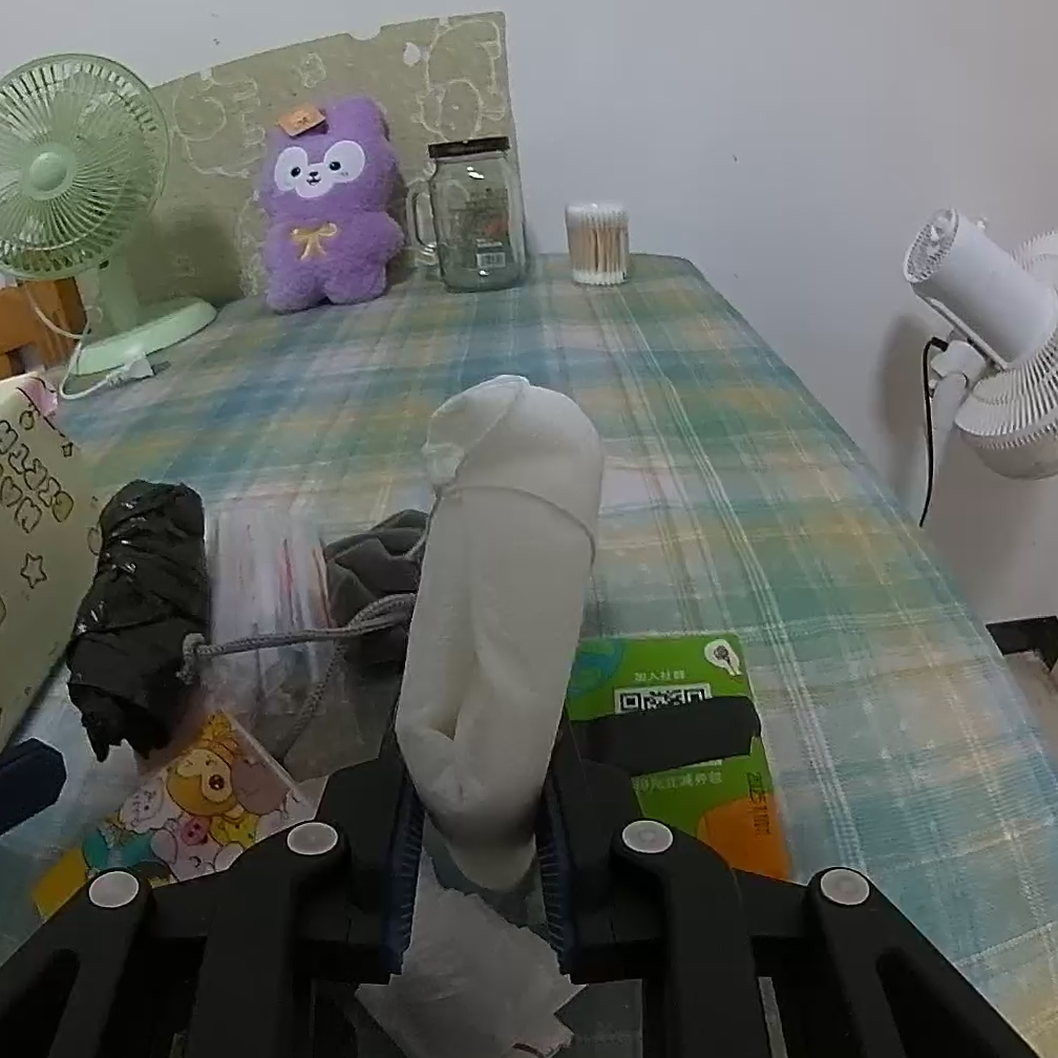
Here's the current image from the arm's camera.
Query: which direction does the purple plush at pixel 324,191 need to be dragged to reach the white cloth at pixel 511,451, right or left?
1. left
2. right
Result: 2. right
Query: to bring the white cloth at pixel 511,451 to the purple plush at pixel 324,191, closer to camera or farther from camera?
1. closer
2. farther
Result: 2. farther
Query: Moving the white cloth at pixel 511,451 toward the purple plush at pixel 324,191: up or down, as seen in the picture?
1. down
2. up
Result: 2. up
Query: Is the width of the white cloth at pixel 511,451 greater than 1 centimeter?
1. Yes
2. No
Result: 1. Yes
